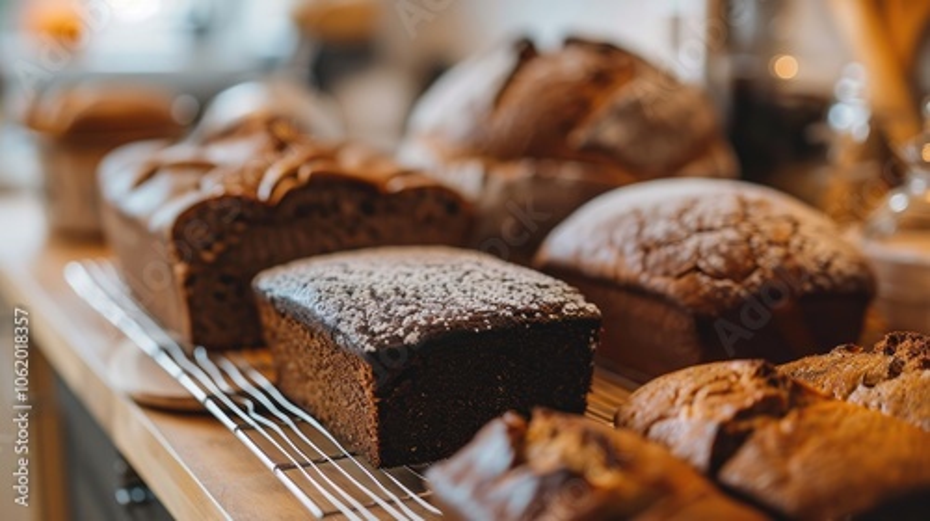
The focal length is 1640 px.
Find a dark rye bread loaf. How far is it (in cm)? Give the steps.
Location: (253, 218)
Edge pixels: (112, 240), (454, 192)
Span in the image = √((454 - 112)² + (240 - 192)²) = 345 px
Actual span ≈ 21.7 cm
Distance = focal length × actual span / span in the image = 1640 × 21.7 / 345 = 103.2 cm
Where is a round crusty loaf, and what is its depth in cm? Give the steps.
Location: (557, 133)
Edge pixels: (400, 151), (713, 118)
Span in the image = √((713 - 400)² + (151 - 118)²) = 315 px
Actual span ≈ 21.1 cm
Distance = focal length × actual span / span in the image = 1640 × 21.1 / 315 = 109.9 cm
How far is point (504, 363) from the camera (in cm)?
84.1
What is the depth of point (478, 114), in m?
1.132
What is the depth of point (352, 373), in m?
0.841
